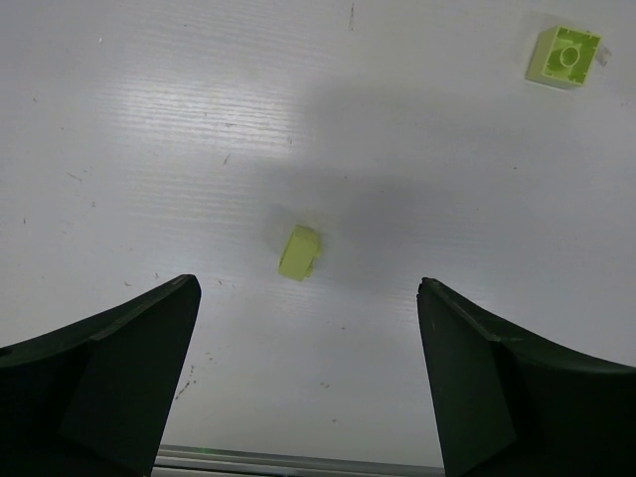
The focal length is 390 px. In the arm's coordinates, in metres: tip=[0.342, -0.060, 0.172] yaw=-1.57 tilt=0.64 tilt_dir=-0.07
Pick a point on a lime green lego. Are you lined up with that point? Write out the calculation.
Lime green lego: pixel (563, 55)
Where the gripper would land if lowered vertically: (301, 213)
Offset right in the image ≈ 0.176 m
Offset up in the image ≈ 0.112 m
Image right, in the arm's axes = (cos(yaw), sin(yaw)) = (cos(-1.57), sin(-1.57)) = (0.001, -1.000)
Image up, in the arm's axes = (-sin(yaw), cos(yaw)) = (1.000, 0.001)
Move = offset right × image right + offset up × image up = 0.176 × (0.001, -1.000) + 0.112 × (1.000, 0.001) = (0.112, -0.176) m
New position = tip + move = (0.342, -0.060) + (0.112, -0.176) = (0.454, -0.236) m
Distance to move = √(0.112² + (-0.176)²) = 0.209 m
Lined up (within 0.02 m)? 0.209 ≥ 0.02, so no
